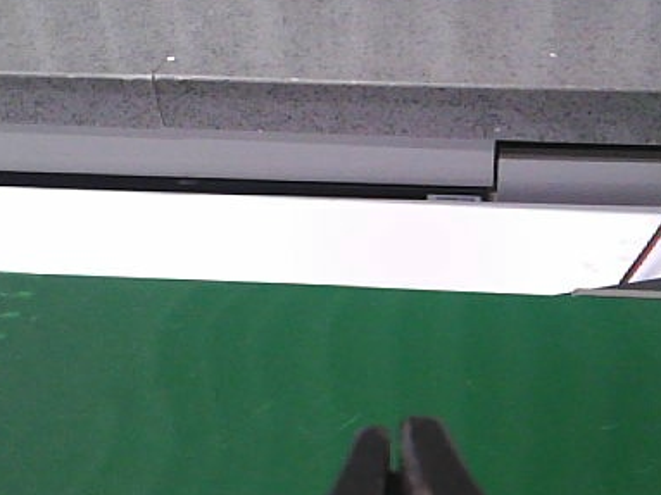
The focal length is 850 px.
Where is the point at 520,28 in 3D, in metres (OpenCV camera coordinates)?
(0.136, -0.157, 0.603)

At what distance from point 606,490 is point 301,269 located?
0.279 metres

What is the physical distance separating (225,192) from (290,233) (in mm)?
80

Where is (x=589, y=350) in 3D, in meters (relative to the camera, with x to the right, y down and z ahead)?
(0.115, 0.046, 0.371)

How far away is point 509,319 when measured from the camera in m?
0.392

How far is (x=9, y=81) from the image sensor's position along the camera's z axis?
0.593 meters

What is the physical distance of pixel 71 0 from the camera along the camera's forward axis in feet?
2.287

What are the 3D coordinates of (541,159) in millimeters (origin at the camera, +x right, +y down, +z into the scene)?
(145, -61, 579)

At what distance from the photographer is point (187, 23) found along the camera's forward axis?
0.646 m

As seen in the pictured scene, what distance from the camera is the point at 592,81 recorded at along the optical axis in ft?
1.731

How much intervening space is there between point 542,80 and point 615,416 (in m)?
0.263

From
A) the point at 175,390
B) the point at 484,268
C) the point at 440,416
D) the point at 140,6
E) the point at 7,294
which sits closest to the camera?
the point at 440,416

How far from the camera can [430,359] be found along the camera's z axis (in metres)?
0.377

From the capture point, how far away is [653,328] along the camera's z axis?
0.379 meters

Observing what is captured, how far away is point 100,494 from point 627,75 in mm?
397

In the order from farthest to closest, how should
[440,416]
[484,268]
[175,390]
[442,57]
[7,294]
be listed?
[442,57] → [484,268] → [7,294] → [175,390] → [440,416]

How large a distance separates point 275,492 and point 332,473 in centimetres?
2.3

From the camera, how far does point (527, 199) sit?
0.601 meters

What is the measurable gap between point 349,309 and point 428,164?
21.9cm

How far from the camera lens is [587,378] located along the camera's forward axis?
0.358m

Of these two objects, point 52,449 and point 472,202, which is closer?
point 52,449

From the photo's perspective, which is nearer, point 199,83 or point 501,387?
point 501,387

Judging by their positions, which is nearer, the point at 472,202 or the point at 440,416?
the point at 440,416
